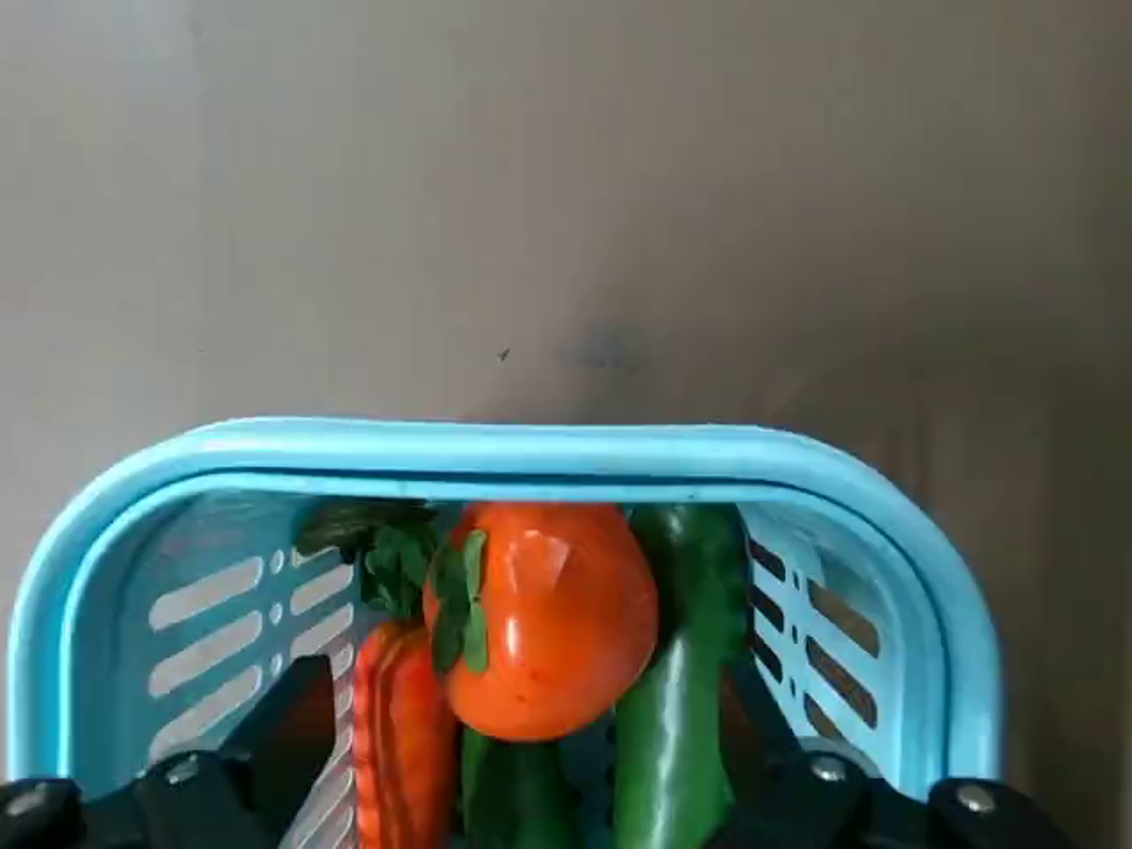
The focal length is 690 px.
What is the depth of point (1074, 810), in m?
0.279
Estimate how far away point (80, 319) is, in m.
0.292
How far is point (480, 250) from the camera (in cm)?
28.0
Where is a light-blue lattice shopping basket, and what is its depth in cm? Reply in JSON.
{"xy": [170, 596], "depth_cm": 17.6}
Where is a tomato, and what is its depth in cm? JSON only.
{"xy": [568, 591], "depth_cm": 20.5}
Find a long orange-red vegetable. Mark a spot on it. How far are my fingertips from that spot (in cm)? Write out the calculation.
Where the fingertips would meet: pixel (530, 667), depth ≈ 15.6 cm
Long orange-red vegetable: pixel (402, 717), depth ≈ 24.6 cm
Forward = object depth - fingertip depth = 24.6 - 15.6 = 9.0 cm
Right of the fingertips ≈ -5.1 cm
Down from the fingertips ≈ 5.0 cm
Distance = √(forward² + right² + down²) = √(9.0² + (-5.1)² + 5.0²) = 11.5 cm
